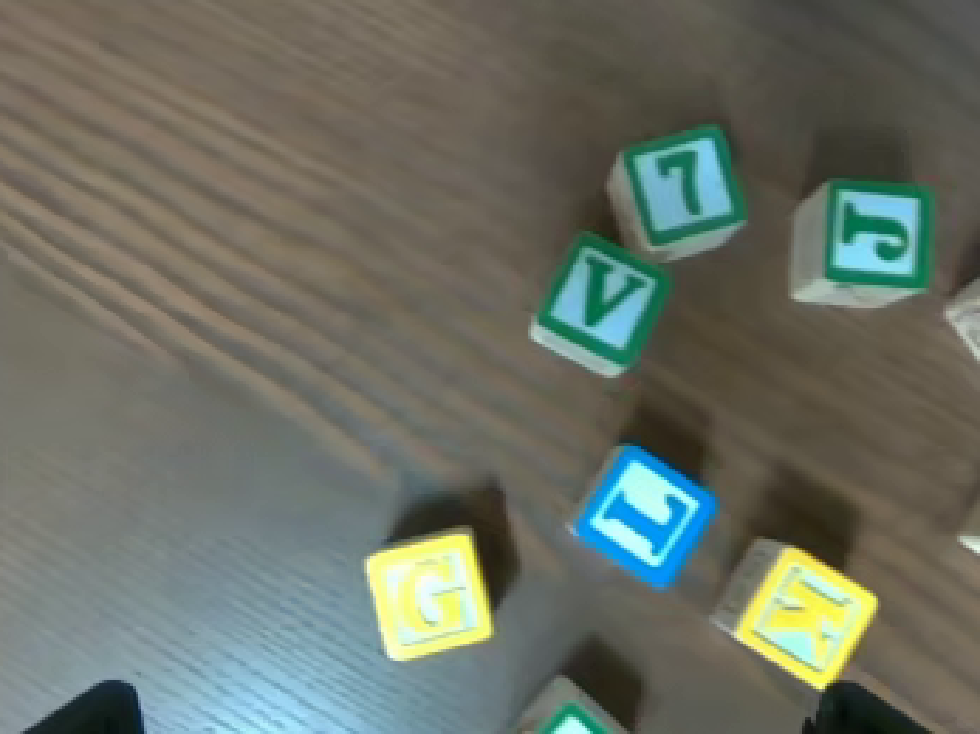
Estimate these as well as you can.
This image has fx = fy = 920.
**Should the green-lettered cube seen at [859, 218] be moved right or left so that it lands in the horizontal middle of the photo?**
left

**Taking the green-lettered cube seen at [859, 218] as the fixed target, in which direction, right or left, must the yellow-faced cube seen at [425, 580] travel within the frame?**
right

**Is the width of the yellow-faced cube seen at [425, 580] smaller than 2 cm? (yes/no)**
No.

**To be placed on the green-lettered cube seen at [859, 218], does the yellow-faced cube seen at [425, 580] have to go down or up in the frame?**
up

